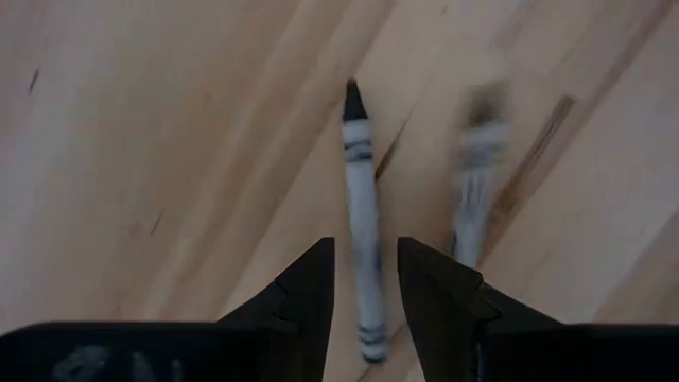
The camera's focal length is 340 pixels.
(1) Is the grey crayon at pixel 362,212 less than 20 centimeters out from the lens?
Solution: Yes.
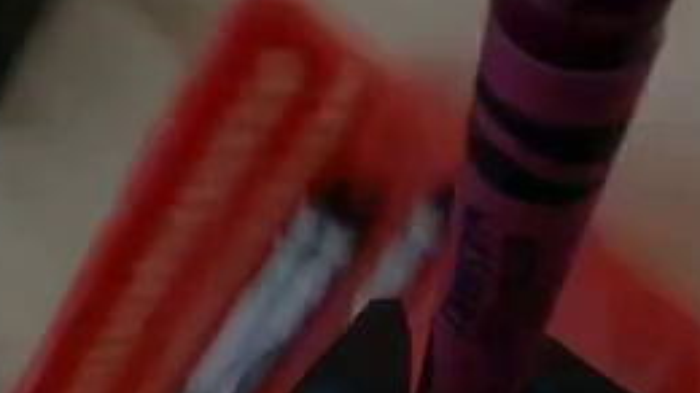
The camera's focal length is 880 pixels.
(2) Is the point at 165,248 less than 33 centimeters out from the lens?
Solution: Yes.
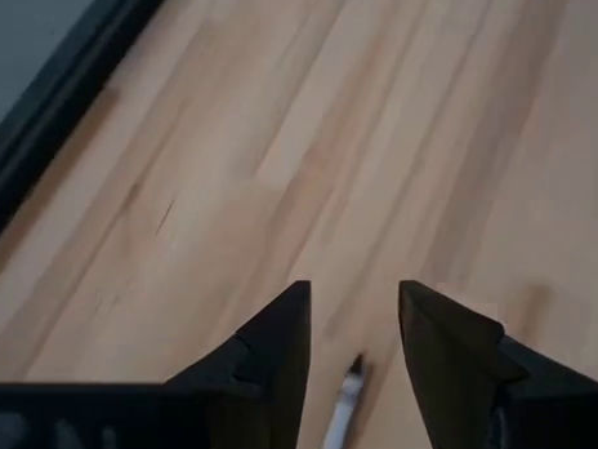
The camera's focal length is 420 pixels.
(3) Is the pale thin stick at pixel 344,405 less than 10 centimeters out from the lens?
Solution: No.
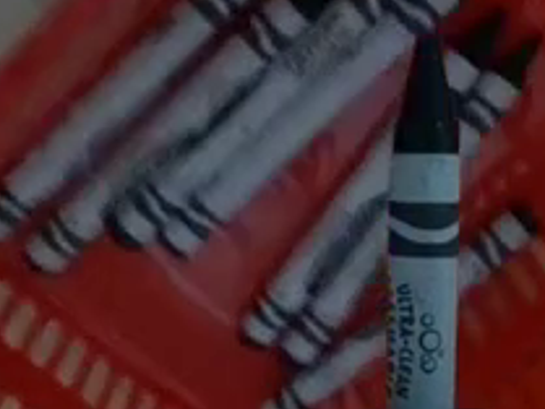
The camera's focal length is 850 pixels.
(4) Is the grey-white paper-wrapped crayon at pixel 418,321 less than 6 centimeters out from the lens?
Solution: No.
